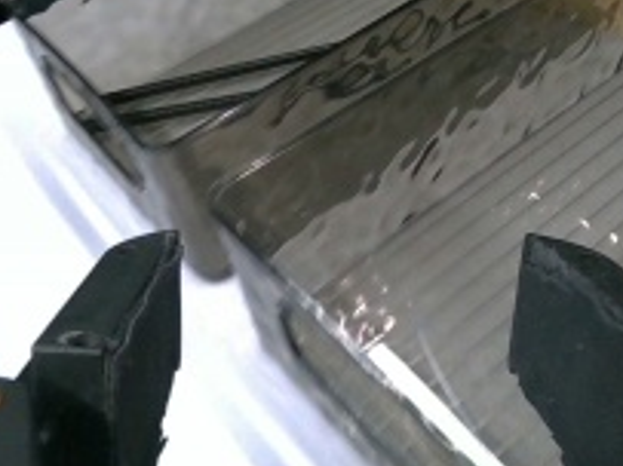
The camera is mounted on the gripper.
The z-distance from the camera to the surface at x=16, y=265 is 30 cm.
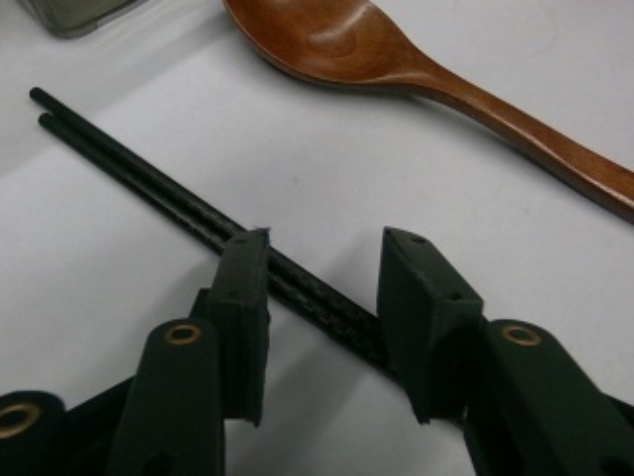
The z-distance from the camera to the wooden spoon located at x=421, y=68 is 13 cm.
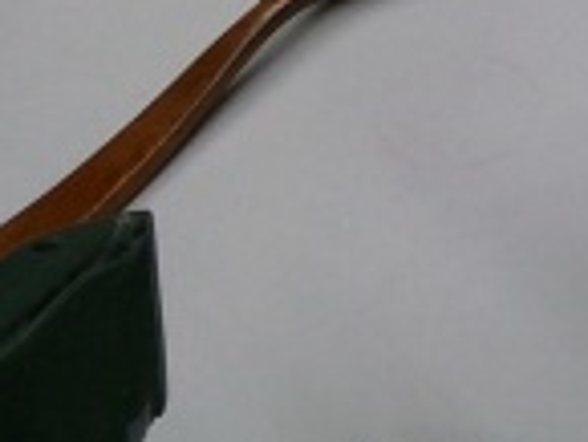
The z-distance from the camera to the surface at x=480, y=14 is 23 cm.
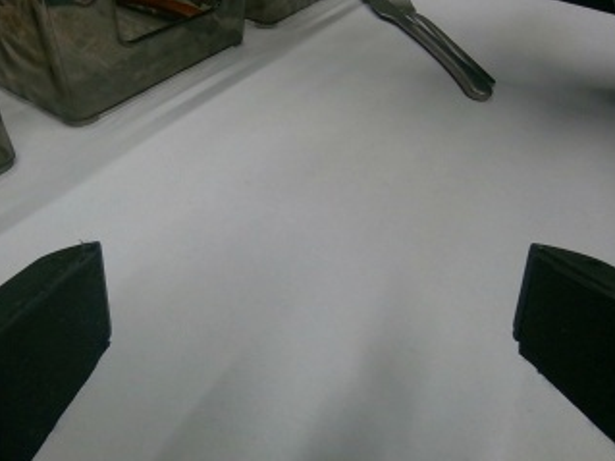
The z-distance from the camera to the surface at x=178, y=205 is 18 cm.
